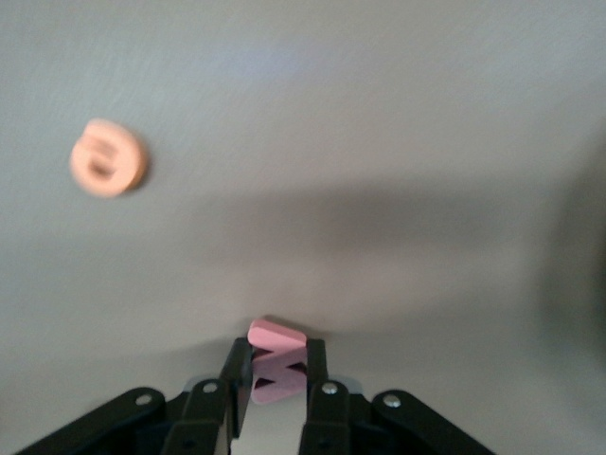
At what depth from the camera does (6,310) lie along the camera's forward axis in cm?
16.1

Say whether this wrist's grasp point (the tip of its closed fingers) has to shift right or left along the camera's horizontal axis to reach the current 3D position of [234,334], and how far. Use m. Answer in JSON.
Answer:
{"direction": "left", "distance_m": 0.021}

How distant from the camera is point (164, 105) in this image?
0.146 meters

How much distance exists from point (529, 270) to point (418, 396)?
3.03 inches

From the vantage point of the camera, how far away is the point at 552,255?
6.26 inches

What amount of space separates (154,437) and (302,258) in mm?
83

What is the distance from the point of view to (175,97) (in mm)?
145

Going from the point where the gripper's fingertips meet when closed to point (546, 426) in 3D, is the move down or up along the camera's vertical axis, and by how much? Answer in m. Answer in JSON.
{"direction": "down", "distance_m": 0.035}

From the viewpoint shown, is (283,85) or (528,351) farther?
(528,351)

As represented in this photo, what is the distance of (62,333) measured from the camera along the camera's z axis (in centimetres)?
16.3

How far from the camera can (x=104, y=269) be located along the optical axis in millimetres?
158

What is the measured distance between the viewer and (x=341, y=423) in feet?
0.316

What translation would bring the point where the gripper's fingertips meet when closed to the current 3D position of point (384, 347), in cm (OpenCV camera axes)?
(4.7, -0.6, 0.3)

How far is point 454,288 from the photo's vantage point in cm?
16.2

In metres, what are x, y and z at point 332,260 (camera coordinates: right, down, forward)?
(0.012, 0.013, 0.159)

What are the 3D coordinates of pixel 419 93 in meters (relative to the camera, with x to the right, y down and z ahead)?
(0.046, -0.054, 0.146)

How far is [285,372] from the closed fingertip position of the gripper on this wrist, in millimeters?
14

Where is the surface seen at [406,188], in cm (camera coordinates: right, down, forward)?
(4.2, -1.7, 15.3)

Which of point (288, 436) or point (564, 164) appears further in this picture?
point (288, 436)

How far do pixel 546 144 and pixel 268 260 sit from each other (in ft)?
0.414

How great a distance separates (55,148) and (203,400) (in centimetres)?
11.7

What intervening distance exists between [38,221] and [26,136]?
0.035 metres

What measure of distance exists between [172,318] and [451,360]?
5.06 inches

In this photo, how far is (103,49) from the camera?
142mm

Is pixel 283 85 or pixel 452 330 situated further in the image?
pixel 452 330
